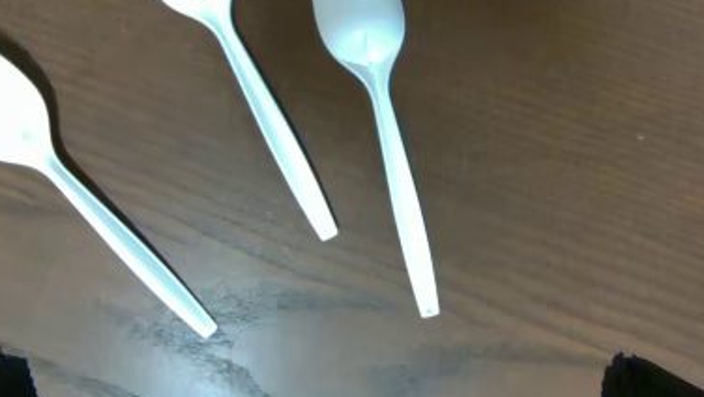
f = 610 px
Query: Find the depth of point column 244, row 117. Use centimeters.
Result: Depth: 25.9 cm.
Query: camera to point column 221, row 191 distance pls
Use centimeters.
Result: Looks like 26.1 cm.
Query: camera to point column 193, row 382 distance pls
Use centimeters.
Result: Depth: 26.7 cm.
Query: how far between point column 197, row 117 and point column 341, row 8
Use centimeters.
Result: My estimate is 7.7 cm.
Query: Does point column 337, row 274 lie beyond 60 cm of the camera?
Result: No
